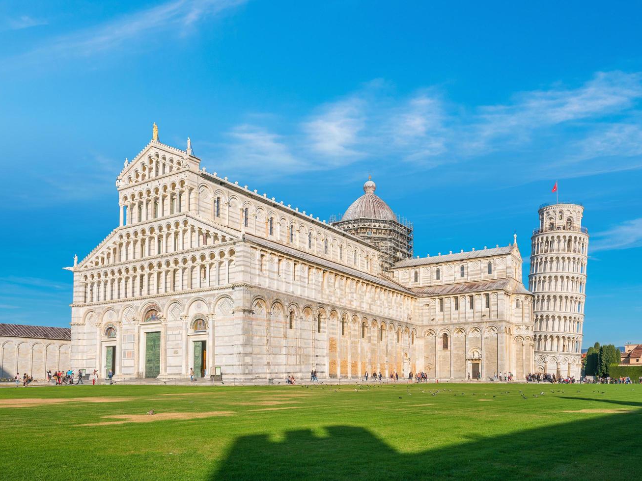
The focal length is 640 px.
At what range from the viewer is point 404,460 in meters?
12.7

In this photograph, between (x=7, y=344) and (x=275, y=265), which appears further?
(x=7, y=344)

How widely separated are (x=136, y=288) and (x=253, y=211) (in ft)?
49.0

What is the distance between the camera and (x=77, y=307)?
70458mm

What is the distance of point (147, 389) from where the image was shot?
43714mm

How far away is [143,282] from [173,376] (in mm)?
10619

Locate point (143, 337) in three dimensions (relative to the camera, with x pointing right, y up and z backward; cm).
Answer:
(-1792, -983, -6437)

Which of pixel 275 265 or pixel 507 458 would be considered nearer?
pixel 507 458

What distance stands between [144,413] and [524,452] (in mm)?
13559

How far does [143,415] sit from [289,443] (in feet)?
27.5

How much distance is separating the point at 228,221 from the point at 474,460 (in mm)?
56075

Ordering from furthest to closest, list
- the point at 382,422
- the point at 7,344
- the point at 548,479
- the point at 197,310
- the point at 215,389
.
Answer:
the point at 7,344 → the point at 197,310 → the point at 215,389 → the point at 382,422 → the point at 548,479

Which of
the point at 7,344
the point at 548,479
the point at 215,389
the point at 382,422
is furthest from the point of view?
the point at 7,344

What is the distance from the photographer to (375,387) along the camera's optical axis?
162ft

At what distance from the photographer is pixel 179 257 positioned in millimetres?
61921

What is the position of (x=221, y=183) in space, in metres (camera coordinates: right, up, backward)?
(-10.43, 5.96, -67.05)

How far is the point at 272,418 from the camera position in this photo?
20360 mm

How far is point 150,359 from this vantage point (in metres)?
63.6

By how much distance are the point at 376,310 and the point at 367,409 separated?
55.7m

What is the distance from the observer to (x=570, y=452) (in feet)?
45.8

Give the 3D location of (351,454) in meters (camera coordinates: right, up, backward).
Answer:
(0.65, -4.51, -13.40)

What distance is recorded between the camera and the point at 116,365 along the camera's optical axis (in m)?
65.7

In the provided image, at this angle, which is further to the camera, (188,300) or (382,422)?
(188,300)
